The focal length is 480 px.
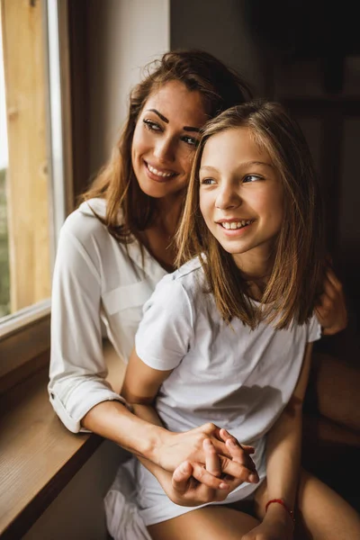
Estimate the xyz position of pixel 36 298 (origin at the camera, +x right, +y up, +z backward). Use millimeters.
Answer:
(-469, -93, -1560)

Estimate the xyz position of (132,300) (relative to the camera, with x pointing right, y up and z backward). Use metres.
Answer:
(-0.11, -0.07, -1.14)

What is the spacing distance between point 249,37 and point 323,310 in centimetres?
89

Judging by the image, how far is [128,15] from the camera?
144 centimetres

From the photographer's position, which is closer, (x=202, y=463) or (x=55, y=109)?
(x=202, y=463)

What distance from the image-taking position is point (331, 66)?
1437 mm

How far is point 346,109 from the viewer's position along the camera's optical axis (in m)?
1.45

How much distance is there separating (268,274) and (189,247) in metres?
0.18

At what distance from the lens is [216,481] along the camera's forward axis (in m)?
0.73

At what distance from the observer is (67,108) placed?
1.41 metres

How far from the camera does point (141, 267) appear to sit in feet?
3.84

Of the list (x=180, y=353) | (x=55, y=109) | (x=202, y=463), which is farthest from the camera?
(x=55, y=109)

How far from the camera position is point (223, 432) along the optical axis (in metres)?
0.78

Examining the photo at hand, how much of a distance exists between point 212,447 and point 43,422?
0.49 m

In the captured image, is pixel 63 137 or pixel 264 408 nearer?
pixel 264 408

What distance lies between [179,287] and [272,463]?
1.50 feet

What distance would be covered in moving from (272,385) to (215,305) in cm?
25

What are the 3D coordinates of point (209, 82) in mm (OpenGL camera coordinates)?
(65, 416, -1060)

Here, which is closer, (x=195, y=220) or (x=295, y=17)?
(x=195, y=220)

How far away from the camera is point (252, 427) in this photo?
1.04 metres

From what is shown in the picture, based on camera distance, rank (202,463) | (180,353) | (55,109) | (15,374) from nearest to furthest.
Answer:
(202,463), (180,353), (15,374), (55,109)

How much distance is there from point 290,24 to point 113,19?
21.0 inches

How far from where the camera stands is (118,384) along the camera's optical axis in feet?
4.09
